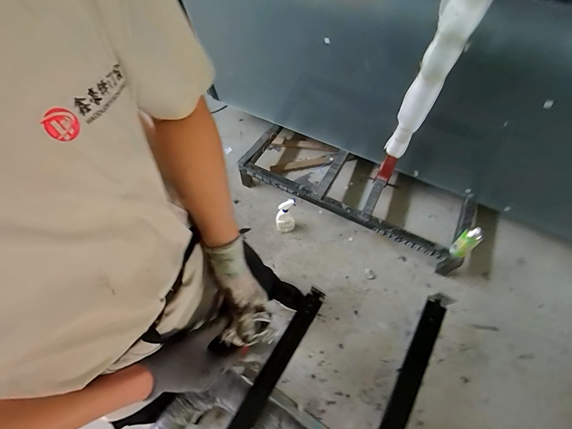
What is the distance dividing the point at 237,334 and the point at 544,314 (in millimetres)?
1694

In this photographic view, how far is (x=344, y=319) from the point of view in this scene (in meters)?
1.405

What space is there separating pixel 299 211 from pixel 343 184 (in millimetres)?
365

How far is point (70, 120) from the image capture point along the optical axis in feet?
0.697

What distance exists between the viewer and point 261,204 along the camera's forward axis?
66.97 inches

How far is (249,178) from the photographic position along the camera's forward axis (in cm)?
178.3

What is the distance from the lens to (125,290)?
0.314 metres

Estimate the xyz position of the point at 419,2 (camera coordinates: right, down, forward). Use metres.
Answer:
(0.424, -0.672, 0.917)

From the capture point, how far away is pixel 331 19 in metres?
1.296

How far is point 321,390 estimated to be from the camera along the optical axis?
4.135ft

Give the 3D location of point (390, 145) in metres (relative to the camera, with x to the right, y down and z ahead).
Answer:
(0.499, -0.328, 1.378)

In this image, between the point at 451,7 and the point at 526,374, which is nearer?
the point at 451,7

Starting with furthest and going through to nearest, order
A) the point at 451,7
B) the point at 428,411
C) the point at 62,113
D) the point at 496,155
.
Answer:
1. the point at 496,155
2. the point at 428,411
3. the point at 451,7
4. the point at 62,113

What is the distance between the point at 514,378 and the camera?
1284mm

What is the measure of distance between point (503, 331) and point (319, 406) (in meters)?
0.954

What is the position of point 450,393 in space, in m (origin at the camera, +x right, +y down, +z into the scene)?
(0.728, 0.789, 1.278)

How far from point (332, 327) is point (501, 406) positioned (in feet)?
2.522

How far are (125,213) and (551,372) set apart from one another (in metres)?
1.767

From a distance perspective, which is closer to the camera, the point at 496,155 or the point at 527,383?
the point at 527,383

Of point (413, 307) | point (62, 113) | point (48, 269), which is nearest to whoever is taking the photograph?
point (62, 113)

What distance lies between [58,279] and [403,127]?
1287mm

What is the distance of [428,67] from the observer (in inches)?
40.36

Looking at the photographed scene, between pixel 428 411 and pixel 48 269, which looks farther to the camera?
pixel 428 411
